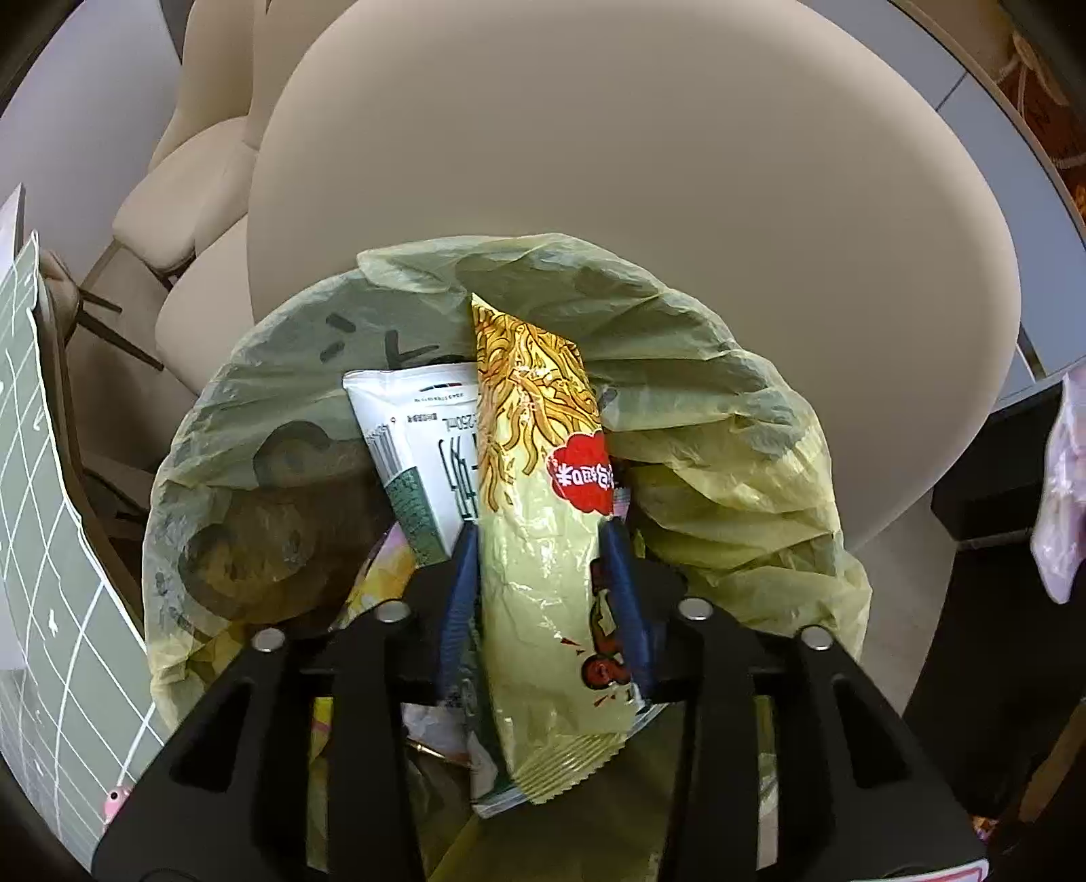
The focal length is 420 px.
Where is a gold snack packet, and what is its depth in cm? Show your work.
Location: (543, 515)
Opposite edges: (480, 552), (598, 539)
Size in the image = √((598 - 480)² + (552 - 539)²) = 119 px
Physical size ≈ 3.2 cm
Distance = focal length · physical size / size in the image = 420 · 3.2 / 119 = 11.3 cm
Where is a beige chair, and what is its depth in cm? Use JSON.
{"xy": [611, 169], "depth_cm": 10.6}
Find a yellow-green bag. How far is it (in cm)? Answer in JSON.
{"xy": [713, 414], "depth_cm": 12.8}
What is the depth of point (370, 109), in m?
0.085
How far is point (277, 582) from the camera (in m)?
0.116
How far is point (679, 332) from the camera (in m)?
0.129
